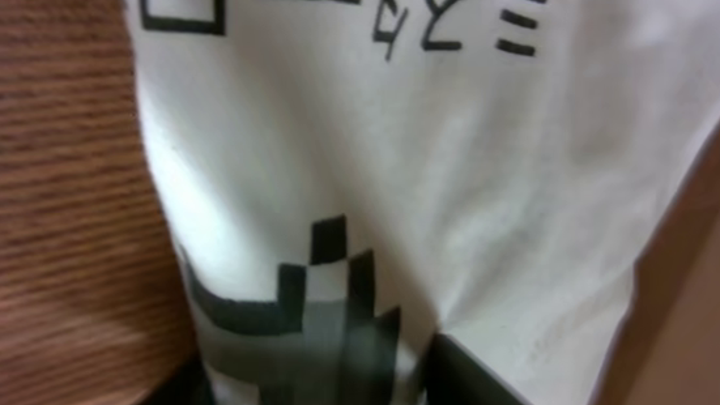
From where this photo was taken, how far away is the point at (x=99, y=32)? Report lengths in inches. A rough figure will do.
About 2 inches
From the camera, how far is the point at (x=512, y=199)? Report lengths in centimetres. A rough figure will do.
About 11 centimetres
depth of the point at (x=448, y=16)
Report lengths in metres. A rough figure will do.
About 0.08 metres
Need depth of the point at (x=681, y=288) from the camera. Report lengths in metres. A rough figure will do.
About 0.30 metres
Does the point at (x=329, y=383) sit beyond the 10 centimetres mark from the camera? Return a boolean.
False
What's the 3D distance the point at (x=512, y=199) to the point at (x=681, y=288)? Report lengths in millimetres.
About 274 millimetres
